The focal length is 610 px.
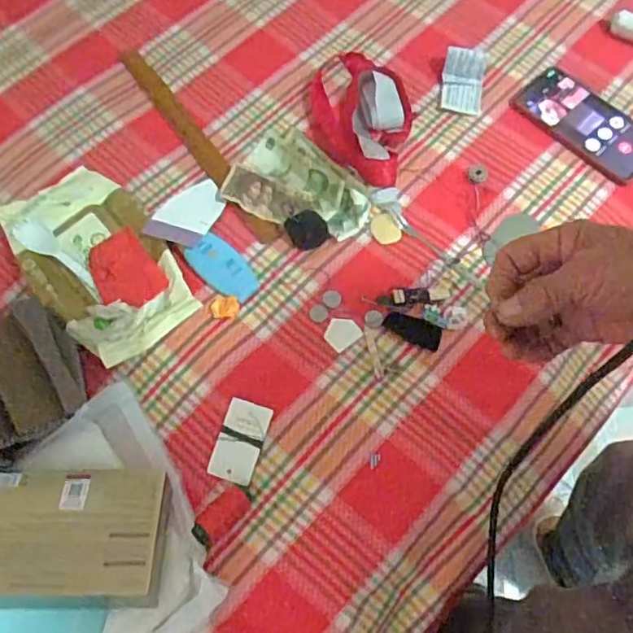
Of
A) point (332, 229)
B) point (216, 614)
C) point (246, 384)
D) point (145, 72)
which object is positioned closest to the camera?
point (216, 614)

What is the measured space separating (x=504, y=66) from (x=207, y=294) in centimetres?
46.4

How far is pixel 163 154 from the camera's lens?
0.692 meters

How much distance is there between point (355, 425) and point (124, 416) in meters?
0.219

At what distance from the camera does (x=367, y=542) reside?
525 mm

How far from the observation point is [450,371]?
0.586 m

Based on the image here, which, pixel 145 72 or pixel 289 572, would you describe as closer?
pixel 289 572

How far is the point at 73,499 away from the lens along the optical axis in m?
0.501

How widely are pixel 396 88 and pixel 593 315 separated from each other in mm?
431

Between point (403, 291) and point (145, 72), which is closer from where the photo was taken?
point (403, 291)

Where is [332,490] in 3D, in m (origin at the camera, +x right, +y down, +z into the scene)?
(0.014, 0.152, 0.537)

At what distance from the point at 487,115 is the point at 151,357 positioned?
0.475 m

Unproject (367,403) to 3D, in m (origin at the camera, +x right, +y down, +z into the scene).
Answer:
(0.048, 0.082, 0.573)

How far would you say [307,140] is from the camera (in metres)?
0.688

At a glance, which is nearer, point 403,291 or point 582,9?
point 403,291

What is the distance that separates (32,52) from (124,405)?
48.3 cm

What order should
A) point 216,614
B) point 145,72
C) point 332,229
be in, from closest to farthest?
point 216,614
point 332,229
point 145,72

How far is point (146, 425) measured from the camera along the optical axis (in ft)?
1.897

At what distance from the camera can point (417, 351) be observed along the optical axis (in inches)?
23.37

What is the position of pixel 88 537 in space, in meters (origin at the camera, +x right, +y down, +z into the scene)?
(-0.181, 0.176, 0.487)

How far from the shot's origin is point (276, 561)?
516 millimetres

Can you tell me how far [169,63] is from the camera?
0.755 m

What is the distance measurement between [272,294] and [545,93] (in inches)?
16.31
